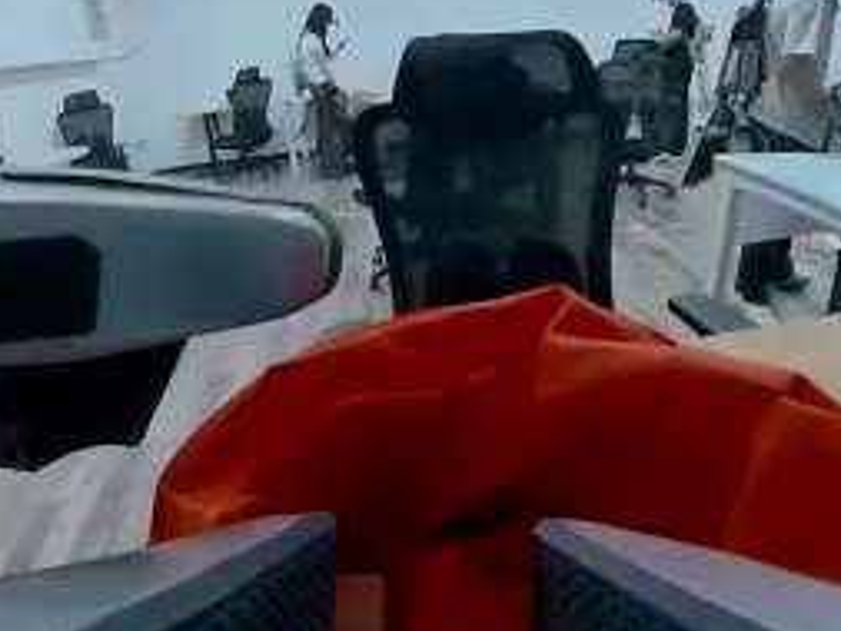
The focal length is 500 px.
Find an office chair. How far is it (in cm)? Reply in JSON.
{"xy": [496, 164], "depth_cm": 88.5}
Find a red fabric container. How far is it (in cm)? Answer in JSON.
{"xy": [709, 450], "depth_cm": 13.1}
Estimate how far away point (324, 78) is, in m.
4.18
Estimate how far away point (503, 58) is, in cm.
82.3
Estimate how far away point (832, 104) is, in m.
1.49
